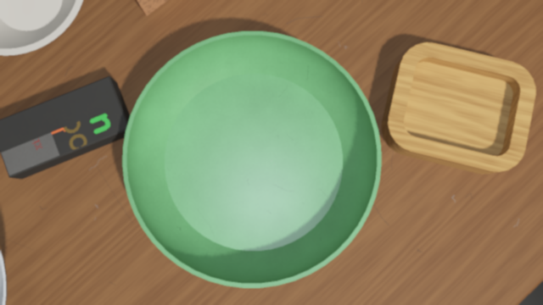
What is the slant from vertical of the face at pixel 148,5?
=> 0°
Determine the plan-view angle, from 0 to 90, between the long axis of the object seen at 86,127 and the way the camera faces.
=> 67°
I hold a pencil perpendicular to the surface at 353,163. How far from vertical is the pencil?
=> 44°
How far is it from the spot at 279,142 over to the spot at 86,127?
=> 110 millimeters
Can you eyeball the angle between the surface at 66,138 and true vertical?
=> 90°
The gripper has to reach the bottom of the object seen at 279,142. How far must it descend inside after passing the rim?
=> 25 millimeters
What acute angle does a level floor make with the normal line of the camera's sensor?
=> 83°
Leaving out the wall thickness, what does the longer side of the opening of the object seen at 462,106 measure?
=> 61 millimeters
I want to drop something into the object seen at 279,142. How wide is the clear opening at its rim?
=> 133 millimeters
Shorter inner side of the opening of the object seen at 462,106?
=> 47 millimeters
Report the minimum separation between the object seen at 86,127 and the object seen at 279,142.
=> 6 millimeters
